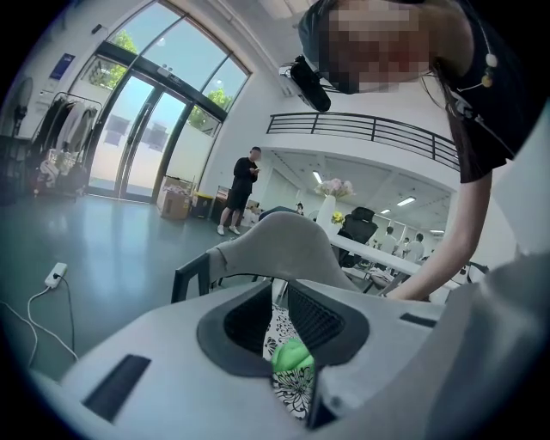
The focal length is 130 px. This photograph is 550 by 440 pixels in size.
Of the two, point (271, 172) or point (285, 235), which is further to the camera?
point (271, 172)

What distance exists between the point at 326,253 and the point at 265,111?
435.4cm

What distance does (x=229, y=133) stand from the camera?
8.988 ft

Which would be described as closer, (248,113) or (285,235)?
(285,235)

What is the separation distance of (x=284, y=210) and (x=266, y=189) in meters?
3.52

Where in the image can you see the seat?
[296, 394]

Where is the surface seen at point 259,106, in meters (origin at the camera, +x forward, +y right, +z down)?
(3.031, -0.450, -3.191)

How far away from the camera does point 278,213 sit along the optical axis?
48.9 cm

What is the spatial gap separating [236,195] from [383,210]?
19.132 feet

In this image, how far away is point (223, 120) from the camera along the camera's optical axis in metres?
2.66

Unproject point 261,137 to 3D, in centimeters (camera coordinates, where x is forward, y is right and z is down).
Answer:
(343.3, -40.9, -232.2)

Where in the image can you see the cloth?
(292, 354)

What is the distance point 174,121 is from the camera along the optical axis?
1.87 metres

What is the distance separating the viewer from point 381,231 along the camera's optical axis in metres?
5.13

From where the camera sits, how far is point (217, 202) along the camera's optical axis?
270.1 centimetres

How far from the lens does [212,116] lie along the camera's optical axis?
244.2 cm

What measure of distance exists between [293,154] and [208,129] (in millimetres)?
2472

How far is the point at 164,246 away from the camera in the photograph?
114.1 cm

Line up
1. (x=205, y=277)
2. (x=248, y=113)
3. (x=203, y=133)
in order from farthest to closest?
1. (x=248, y=113)
2. (x=203, y=133)
3. (x=205, y=277)
